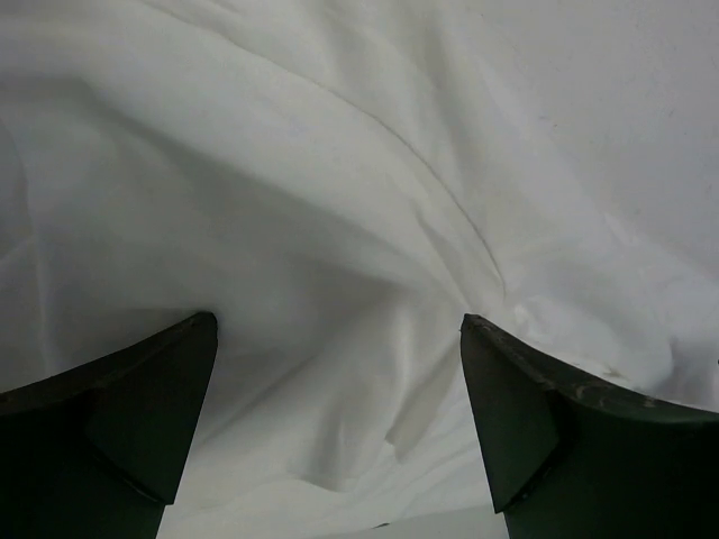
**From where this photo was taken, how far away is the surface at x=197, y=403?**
Approximately 0.135 m.

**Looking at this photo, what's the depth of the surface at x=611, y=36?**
About 0.172 m from the camera.

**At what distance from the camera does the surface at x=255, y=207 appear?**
Roughly 0.138 m from the viewpoint.

